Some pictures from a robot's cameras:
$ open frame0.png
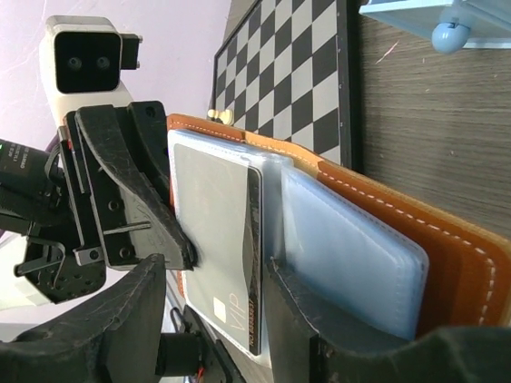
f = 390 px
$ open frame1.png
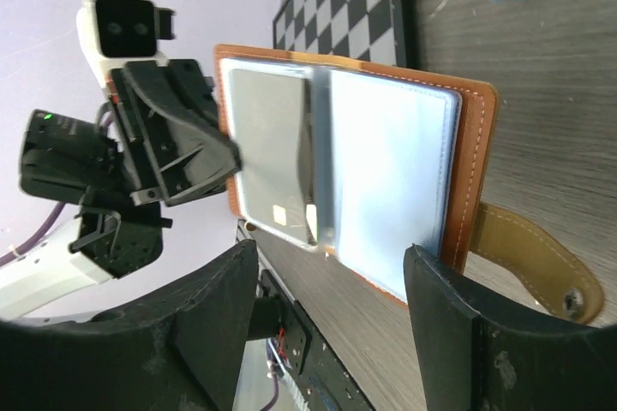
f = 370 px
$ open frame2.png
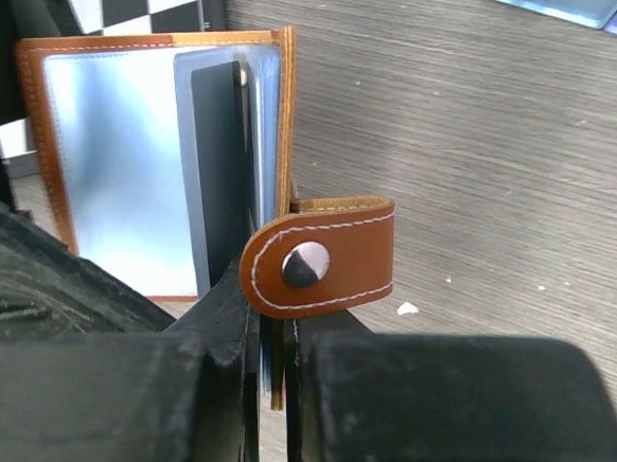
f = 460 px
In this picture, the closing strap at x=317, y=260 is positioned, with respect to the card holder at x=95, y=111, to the right.
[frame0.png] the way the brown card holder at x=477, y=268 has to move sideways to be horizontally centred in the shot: left.
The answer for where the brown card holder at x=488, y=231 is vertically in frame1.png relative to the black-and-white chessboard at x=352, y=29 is down.
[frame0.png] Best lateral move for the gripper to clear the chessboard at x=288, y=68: left.
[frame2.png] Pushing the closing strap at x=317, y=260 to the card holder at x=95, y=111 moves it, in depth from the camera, farther
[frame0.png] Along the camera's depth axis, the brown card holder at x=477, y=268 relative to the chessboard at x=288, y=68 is closer.
